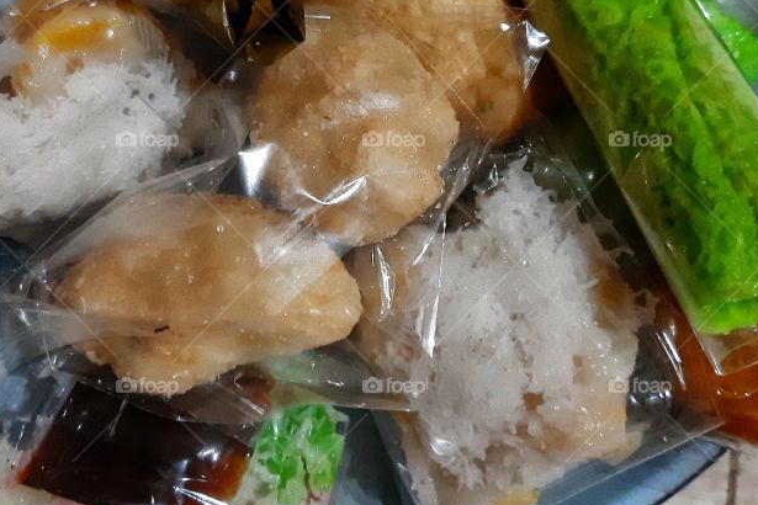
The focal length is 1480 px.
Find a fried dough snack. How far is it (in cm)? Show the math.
Location: (205, 287)
Opposite edges: (56, 293), (353, 285)
Size in the image = sqrt((353 - 56)^2 + (293 - 285)^2) = 297 px
Actual size: about 6.7 cm
Depth = focal length * actual size / size in the image = 1480 * 6.7 / 297 = 33.4 cm
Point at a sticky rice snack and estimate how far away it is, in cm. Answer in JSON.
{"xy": [42, 111], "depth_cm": 33.8}
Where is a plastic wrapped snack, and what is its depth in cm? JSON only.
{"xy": [679, 128], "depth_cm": 34.2}
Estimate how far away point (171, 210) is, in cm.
34.2
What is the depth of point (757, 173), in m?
0.338
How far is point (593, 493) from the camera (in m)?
0.363
